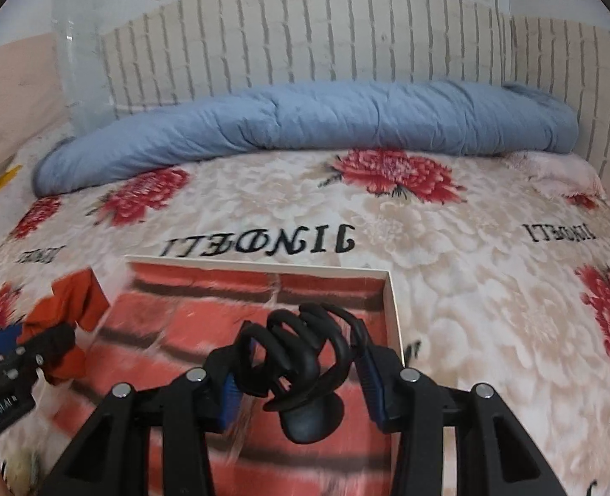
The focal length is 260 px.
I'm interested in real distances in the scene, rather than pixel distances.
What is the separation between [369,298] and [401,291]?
3.9 cm

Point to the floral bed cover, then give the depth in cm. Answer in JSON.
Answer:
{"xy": [492, 317], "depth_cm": 22.0}

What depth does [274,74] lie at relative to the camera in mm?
845

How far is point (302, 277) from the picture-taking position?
10.72 inches

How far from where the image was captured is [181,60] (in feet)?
2.51

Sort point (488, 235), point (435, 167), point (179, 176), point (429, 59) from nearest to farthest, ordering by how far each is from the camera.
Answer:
point (488, 235)
point (435, 167)
point (179, 176)
point (429, 59)

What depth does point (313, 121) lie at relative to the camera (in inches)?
22.54

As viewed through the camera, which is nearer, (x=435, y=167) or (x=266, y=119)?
(x=435, y=167)

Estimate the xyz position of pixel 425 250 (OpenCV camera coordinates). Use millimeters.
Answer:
(151, 3, 305)

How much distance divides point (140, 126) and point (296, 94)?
18.69 inches

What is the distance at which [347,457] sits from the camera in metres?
0.15

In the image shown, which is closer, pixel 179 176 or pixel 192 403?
pixel 192 403

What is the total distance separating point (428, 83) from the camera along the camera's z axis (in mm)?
633

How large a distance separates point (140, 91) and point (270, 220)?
1024 mm

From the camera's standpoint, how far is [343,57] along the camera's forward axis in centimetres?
79.8

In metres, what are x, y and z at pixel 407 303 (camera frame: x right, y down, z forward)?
(0.108, 0.058, 0.257)

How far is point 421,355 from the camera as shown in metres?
0.21

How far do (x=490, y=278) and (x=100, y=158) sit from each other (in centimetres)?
96.0
